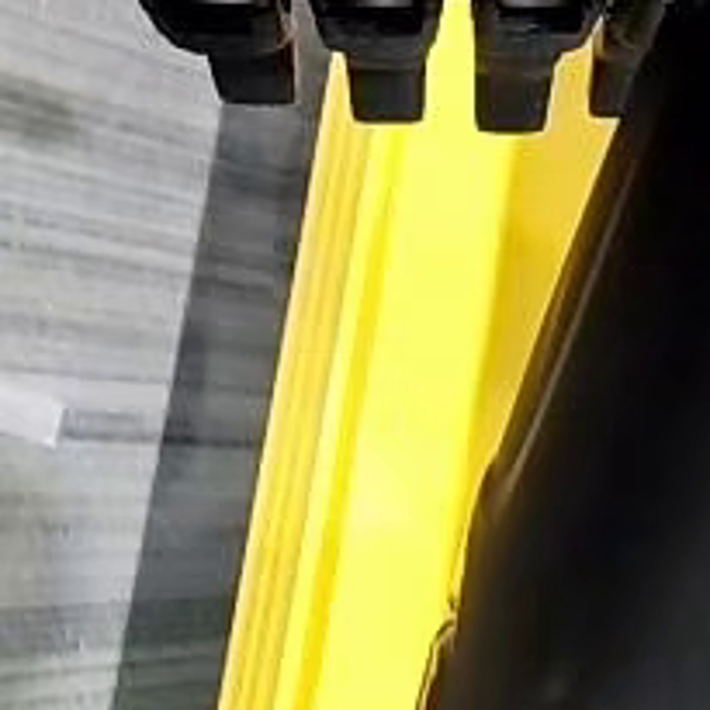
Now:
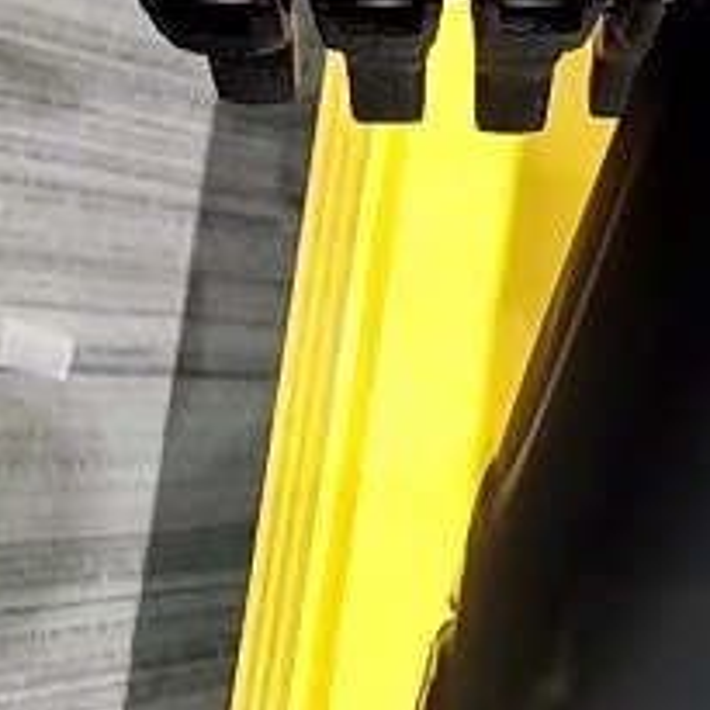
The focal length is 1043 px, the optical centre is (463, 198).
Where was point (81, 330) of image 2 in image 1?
[71, 396]
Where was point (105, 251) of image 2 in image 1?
[98, 317]
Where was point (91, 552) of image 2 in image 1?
[72, 621]
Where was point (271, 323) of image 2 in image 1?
[259, 390]
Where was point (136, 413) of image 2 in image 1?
[122, 480]
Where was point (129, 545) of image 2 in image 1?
[110, 614]
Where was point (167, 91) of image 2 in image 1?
[164, 161]
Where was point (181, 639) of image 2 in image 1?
out of view
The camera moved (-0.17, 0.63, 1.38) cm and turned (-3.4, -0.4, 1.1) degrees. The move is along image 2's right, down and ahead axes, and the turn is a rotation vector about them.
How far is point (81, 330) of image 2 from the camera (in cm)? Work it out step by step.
Same point in image 1: (71, 396)
Lens distortion: small
With the camera's turn undone = (71, 396) rotated by (3.4, 0.4, -1.1) degrees = (86, 339)
Parallax in y = 339 - 330 = 9 px, too small to triangulate
Depth by eye: about 57.7 cm
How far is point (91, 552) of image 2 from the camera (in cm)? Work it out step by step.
Same point in image 1: (72, 621)
Lens distortion: small
With the camera's turn undone = (72, 621) rotated by (3.4, 0.4, -1.1) degrees = (96, 557)
Parallax in x = 96 - 91 = 5 px, too small to triangulate
Depth by eye: about 58.9 cm
